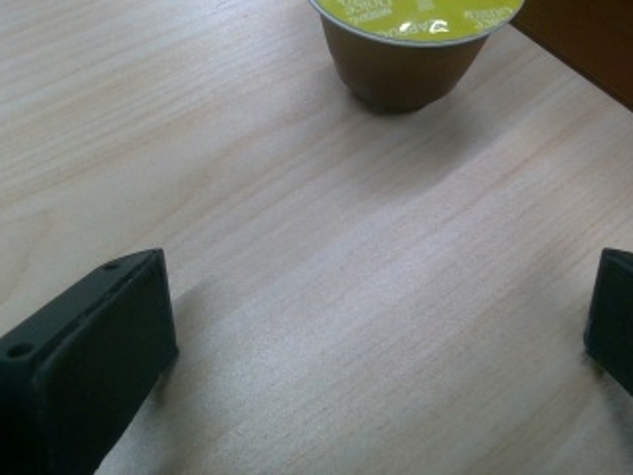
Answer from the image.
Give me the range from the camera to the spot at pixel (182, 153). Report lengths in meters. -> That's 0.125 m.
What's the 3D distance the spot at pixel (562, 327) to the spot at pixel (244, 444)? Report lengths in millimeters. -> Estimated: 77 mm.
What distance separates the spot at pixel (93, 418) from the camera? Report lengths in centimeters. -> It's roughly 6.3 cm from the lens.
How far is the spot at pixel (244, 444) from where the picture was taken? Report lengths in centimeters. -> Maybe 9.1 cm.
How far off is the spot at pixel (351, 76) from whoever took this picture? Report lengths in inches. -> Roughly 4.5 in.
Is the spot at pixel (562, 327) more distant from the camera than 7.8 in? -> No.
